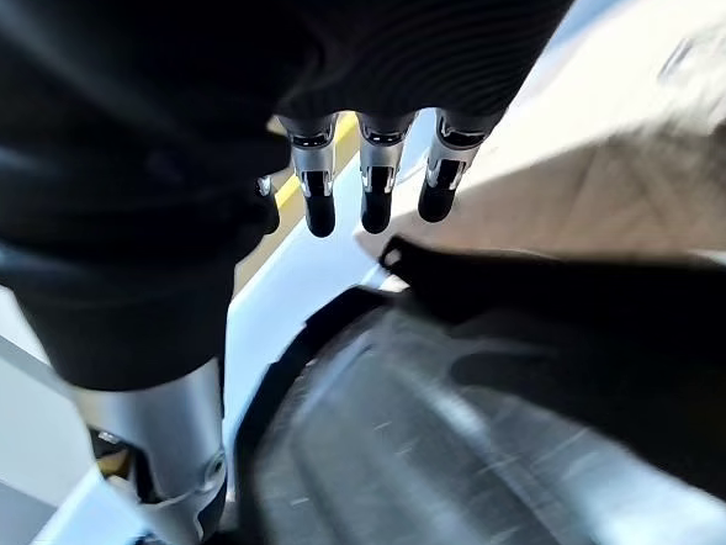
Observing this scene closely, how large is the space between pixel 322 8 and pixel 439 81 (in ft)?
0.099

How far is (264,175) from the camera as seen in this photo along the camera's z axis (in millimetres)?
61

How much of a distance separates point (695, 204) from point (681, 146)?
0.91 inches

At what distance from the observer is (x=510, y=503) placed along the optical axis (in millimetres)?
146

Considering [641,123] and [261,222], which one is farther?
[641,123]

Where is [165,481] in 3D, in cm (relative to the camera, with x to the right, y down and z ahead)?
(-3.8, 4.1, 7.3)

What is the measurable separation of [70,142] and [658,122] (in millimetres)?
169

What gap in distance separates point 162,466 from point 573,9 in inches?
13.94

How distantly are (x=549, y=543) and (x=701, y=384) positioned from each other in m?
0.075

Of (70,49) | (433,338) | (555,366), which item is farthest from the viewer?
(433,338)

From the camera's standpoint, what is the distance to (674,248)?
0.160 m

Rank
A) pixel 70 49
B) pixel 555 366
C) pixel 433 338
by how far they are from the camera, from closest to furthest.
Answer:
1. pixel 70 49
2. pixel 555 366
3. pixel 433 338

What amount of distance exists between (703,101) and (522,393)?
12.7 cm

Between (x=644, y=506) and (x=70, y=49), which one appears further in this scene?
(x=644, y=506)

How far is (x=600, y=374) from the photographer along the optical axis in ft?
0.541

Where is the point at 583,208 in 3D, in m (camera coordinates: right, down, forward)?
(0.099, -0.028, 0.180)

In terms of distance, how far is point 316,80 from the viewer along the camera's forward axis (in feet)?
0.208

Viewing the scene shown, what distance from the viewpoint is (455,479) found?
0.543 feet

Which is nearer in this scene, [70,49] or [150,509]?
[70,49]

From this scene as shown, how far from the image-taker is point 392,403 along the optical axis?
22.7 centimetres

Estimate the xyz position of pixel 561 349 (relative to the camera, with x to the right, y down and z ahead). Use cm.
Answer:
(9.4, 3.7, 18.5)

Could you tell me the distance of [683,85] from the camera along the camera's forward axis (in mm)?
140

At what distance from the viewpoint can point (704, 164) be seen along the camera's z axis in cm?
13.4
